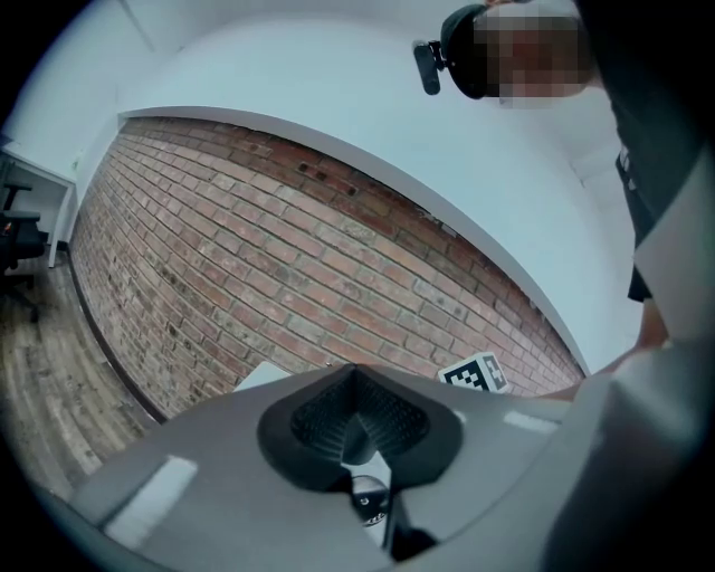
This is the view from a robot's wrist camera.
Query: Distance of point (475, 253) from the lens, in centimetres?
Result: 56.2 cm
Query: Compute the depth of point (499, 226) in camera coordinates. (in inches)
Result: 16.7 in
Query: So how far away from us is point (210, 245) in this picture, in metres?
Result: 0.457 m
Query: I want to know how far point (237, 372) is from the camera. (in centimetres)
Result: 45.9 cm
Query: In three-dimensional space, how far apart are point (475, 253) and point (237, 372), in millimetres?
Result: 950 mm
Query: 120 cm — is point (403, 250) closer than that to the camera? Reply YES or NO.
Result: YES
